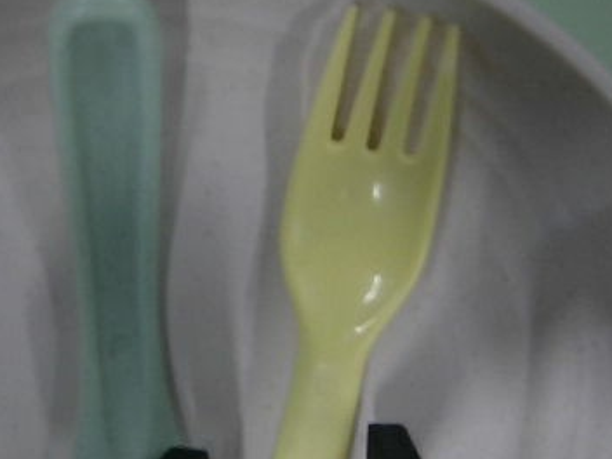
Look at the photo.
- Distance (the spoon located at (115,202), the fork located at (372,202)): 43 mm
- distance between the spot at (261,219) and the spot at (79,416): 52 mm
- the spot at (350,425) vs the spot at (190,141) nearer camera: the spot at (190,141)
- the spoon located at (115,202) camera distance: 135 mm
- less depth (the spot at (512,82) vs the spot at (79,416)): the spot at (512,82)
